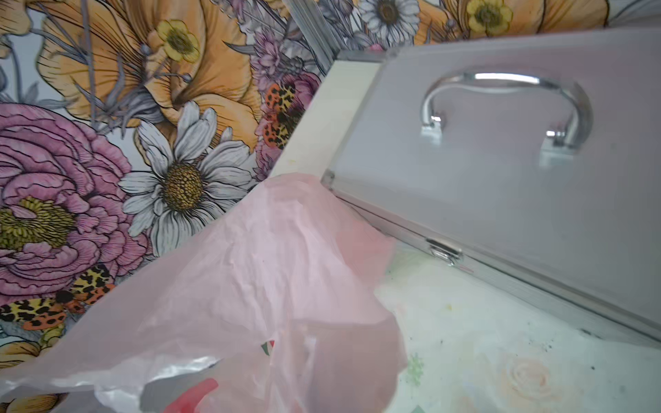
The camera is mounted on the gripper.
the surface at (169, 207) to the silver case at (500, 186) straight line	22.3 in
the surface at (413, 190) distance to camera	7.5 in
larger camera distance the surface at (443, 129) or the silver case at (500, 186)	The surface at (443, 129)
